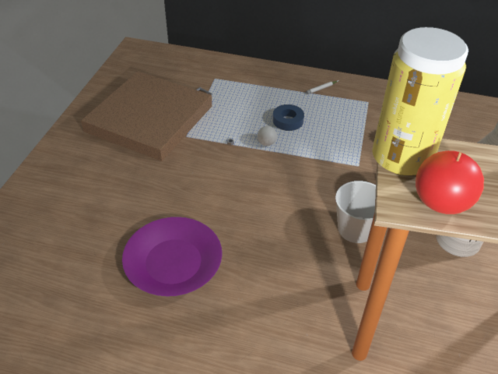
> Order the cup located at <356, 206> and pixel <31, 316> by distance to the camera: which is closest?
Pixel <31, 316>
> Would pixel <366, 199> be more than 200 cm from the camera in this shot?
No
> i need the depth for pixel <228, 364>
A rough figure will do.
80 cm
